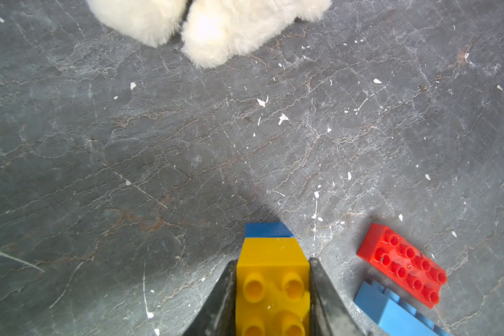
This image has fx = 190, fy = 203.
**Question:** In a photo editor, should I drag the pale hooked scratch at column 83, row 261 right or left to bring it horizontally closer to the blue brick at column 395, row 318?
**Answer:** right

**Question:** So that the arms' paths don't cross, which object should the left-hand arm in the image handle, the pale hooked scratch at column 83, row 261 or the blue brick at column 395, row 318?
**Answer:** the pale hooked scratch

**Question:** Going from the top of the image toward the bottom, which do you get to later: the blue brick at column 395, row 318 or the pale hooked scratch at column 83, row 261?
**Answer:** the blue brick

